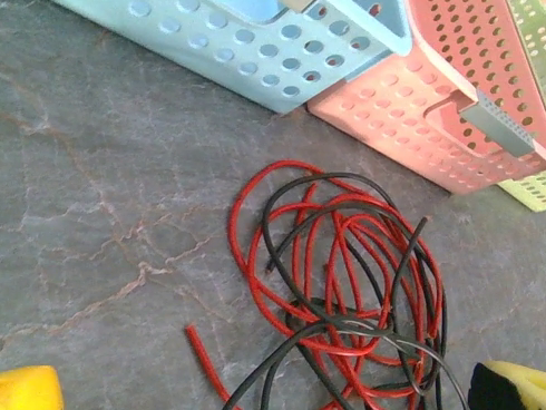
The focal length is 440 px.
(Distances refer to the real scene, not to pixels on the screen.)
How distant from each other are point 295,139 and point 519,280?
0.990 feet

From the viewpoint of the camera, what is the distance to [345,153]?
0.300 meters

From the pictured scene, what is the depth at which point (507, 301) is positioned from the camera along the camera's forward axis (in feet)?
1.294

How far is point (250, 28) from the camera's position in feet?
0.646

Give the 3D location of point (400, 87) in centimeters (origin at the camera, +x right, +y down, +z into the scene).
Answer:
(7.3, -6.7, 25.7)

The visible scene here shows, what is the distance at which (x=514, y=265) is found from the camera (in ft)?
1.427

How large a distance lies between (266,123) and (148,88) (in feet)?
0.243

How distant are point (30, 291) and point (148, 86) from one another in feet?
0.357

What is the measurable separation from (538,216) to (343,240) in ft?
1.405

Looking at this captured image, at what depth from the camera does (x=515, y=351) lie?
368 mm

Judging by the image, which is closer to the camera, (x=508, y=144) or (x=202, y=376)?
(x=202, y=376)

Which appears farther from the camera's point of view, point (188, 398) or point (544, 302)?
point (544, 302)

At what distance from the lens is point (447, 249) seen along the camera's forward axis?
351 millimetres

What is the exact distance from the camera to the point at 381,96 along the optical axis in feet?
0.871

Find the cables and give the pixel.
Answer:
(352,290)

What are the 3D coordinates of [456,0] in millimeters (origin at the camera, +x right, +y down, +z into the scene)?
(189, -210, 464)

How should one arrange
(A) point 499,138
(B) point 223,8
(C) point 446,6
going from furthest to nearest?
1. (C) point 446,6
2. (A) point 499,138
3. (B) point 223,8

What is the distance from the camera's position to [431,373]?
25.3cm
